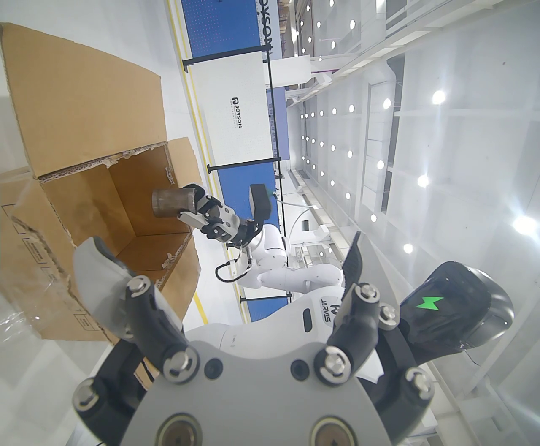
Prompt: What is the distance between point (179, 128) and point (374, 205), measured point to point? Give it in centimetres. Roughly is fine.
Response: It comes to 661 centimetres.

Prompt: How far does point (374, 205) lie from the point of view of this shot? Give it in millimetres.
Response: Roughly 6742 millimetres.

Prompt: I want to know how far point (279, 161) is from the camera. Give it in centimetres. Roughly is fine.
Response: It's roughly 295 centimetres from the lens.

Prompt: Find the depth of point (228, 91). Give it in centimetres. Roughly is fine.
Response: About 254 centimetres.

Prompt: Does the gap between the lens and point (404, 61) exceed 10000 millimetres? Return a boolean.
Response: False

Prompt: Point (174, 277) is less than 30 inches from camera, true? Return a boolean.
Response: True

